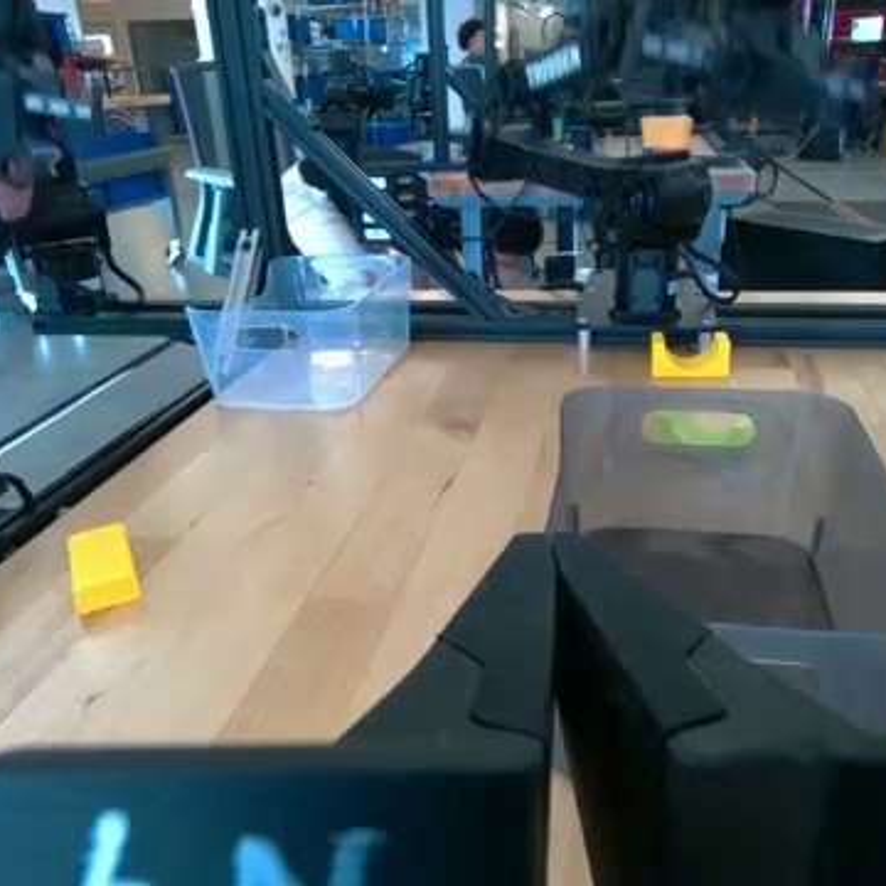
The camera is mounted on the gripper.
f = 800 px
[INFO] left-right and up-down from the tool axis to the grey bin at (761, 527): right by 13.6 centimeters, then down by 13.7 centimeters
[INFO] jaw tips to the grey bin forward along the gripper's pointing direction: 28.7 centimeters
